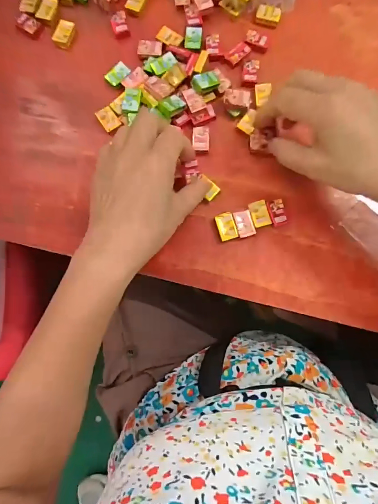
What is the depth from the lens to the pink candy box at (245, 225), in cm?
31.5
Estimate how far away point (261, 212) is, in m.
0.312
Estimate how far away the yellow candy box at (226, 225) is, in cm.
31.5
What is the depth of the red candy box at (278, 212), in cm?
31.6
